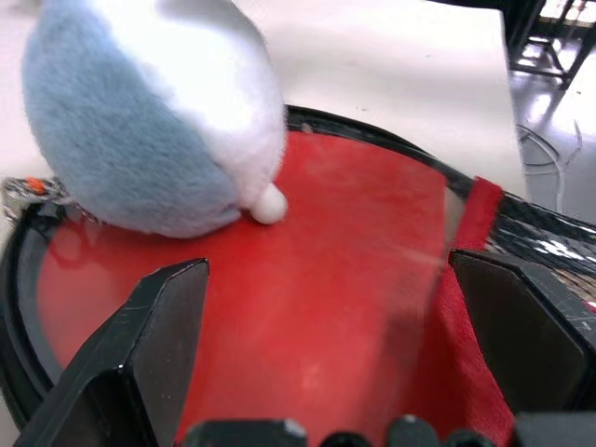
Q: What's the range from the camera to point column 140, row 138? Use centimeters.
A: 9.8 centimeters
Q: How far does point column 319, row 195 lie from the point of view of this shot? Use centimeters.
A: 15.4 centimeters
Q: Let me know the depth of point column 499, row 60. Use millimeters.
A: 271 millimeters
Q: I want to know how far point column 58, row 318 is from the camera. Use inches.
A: 4.5 inches
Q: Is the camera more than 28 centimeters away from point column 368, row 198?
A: no
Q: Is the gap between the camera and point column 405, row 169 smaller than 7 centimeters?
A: no
